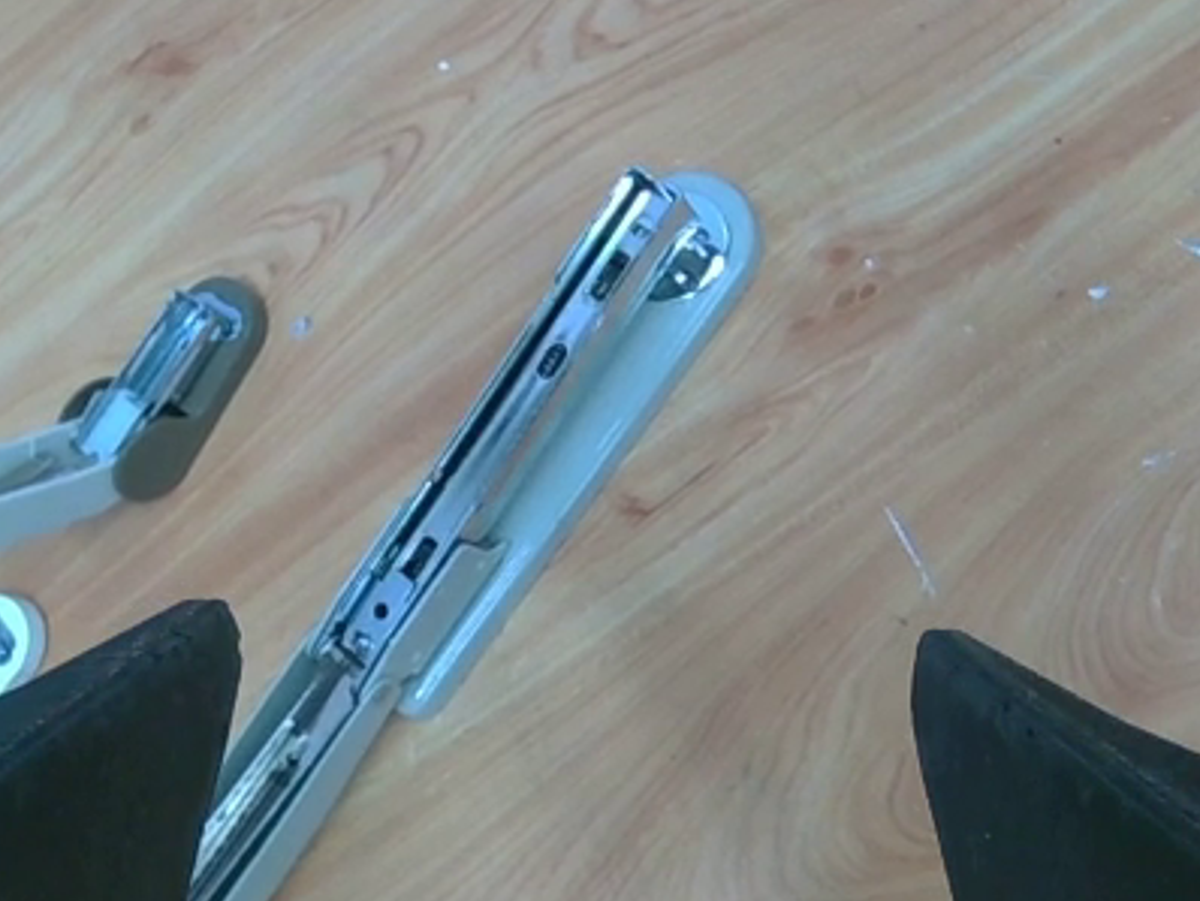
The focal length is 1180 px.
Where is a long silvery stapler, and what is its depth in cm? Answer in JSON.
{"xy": [664, 260], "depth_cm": 28.0}
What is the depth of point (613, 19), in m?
0.32
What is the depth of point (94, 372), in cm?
35.2
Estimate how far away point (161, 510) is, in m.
0.34
